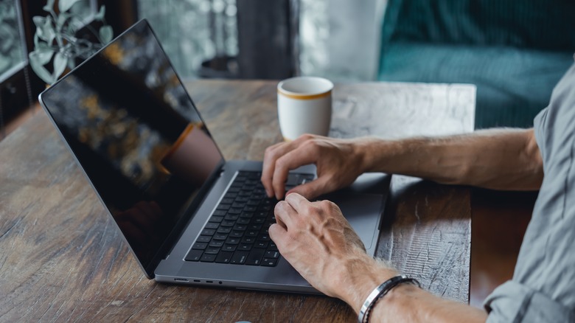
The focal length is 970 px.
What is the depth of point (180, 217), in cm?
116.0
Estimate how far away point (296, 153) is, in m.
1.217
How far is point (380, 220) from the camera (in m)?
1.154
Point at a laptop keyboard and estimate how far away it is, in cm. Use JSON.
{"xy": [242, 224], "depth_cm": 114.8}
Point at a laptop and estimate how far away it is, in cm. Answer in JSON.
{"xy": [180, 173], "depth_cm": 120.8}
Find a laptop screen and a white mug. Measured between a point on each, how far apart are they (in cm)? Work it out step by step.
Laptop screen: pixel (136, 136), depth ≈ 115.6 cm
White mug: pixel (304, 106), depth ≈ 134.9 cm
Gap in the image plane ≈ 20.9 cm
Depth gap = 134.9 - 115.6 = 19.3 cm
Distance = √(gap in the image plane² + depth gap²) = √(20.9² + 19.3²) = 28.4 cm
